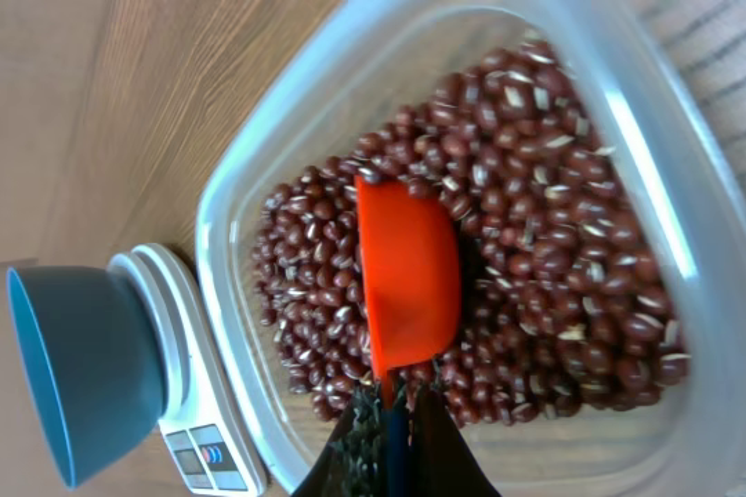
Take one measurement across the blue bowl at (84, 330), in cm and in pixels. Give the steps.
True size ≈ 14.0 cm
Edge pixels: (67, 267), (118, 458)
Size in pixels = sqrt((118 - 67)^2 + (458 - 267)^2) = 198 px
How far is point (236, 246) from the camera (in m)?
0.162
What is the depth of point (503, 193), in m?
0.115
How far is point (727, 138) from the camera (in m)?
0.113
